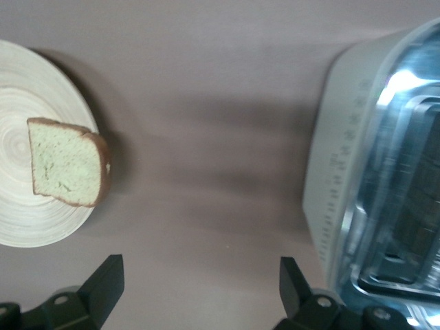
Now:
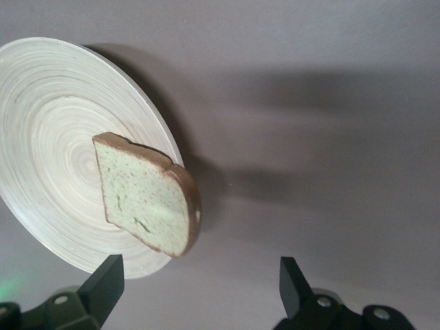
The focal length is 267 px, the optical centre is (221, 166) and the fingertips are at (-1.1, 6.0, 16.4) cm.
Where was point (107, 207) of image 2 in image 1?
[35, 180]
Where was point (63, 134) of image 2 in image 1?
out of view
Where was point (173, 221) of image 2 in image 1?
[89, 174]
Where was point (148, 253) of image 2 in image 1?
[71, 215]
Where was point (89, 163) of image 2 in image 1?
[21, 145]
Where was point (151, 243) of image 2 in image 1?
[72, 200]
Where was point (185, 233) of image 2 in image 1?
[98, 181]
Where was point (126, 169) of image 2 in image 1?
[53, 140]
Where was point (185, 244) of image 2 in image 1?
[98, 191]
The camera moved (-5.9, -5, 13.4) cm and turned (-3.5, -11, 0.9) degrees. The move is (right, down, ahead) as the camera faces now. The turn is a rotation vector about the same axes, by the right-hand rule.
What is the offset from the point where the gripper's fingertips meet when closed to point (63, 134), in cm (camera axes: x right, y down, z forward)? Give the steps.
In image 1: out of view, so can't triangulate
Depth ≈ 32.9 cm
Right of the camera ≈ -19.7 cm
Down from the camera ≈ -3.9 cm
From the fingertips = (right, down, depth) − fingertips = (-19.7, -3.9, 32.9) − (-1.1, 6.0, 16.4) = (-18.6, -9.9, 16.5) cm
Between the fingers? no
